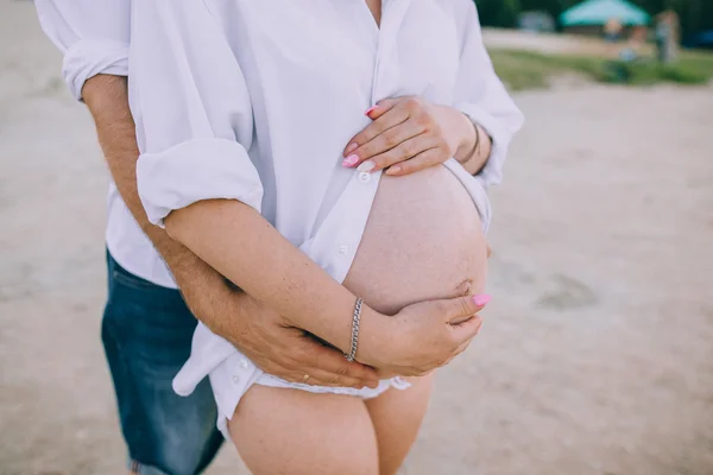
The range from the camera to the silver chain bracelet at <355, 330> is 908 mm.
The width across the silver chain bracelet at <355, 330> works out to 6 mm.
In real life, the silver chain bracelet at <355, 330> is about 60 mm long.
